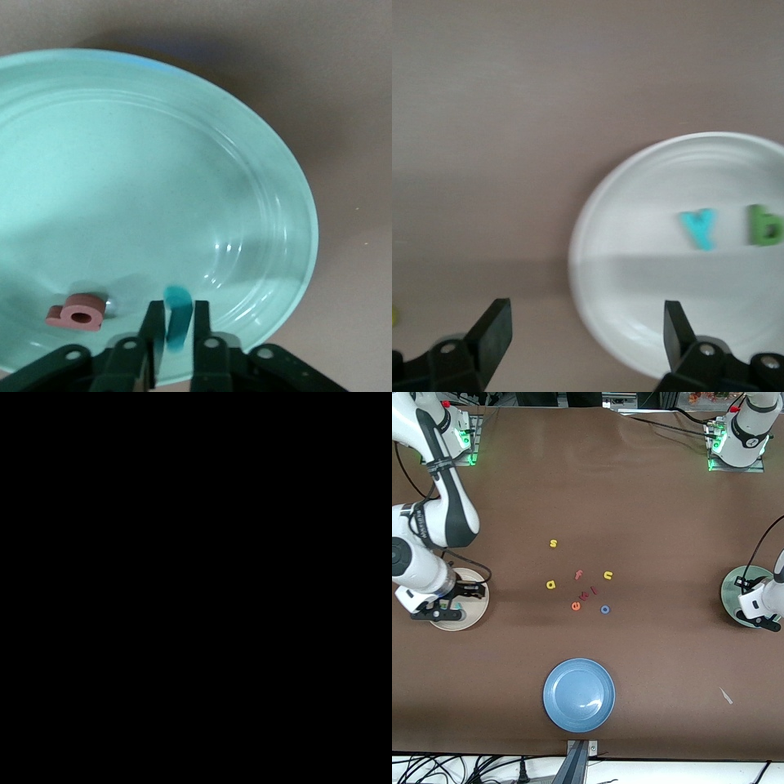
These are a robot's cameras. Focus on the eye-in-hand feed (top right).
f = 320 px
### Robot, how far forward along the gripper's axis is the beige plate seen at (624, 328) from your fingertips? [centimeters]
The beige plate seen at (624, 328) is 8.8 centimeters ahead.

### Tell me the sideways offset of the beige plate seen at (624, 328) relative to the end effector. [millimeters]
24 millimeters to the right or so.

